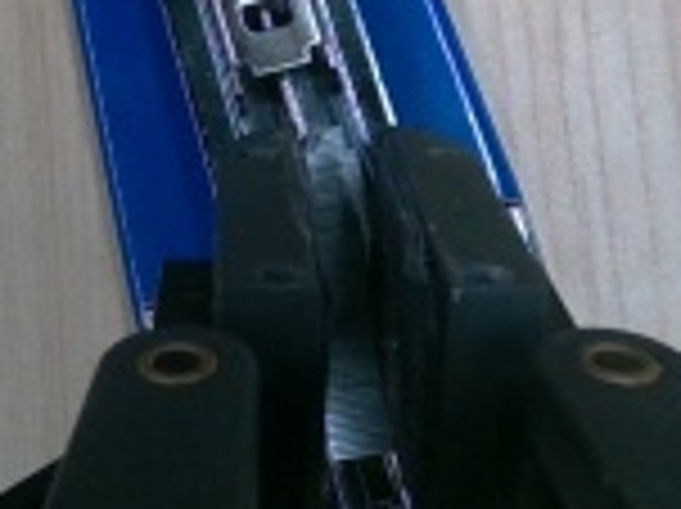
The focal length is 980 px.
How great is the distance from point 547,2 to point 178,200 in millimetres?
69

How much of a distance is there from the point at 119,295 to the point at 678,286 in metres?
0.082

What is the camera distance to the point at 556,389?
73 mm

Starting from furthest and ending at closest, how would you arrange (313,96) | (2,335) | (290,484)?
(2,335) → (313,96) → (290,484)

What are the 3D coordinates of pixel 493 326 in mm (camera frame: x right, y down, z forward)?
(12, 5, 78)

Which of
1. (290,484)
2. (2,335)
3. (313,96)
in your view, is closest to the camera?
(290,484)

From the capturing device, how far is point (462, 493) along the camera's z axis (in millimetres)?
84

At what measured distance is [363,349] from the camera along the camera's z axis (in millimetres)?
99

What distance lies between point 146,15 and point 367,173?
5.4 cm

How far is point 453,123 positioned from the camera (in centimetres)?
13.4

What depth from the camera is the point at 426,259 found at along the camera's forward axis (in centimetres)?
8.3

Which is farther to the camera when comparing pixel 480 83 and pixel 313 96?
pixel 480 83

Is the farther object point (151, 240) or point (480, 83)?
point (480, 83)

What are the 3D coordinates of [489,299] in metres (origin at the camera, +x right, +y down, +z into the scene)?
(0.011, 0.003, 0.077)

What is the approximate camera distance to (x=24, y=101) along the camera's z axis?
0.484ft

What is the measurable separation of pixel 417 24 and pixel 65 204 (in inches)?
2.33

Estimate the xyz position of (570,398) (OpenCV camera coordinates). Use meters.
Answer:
(0.016, 0.010, 0.072)

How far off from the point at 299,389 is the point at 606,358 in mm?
23

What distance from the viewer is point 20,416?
0.473 feet

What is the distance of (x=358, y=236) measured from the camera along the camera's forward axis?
0.101 meters

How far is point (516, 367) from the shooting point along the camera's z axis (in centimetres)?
8.0
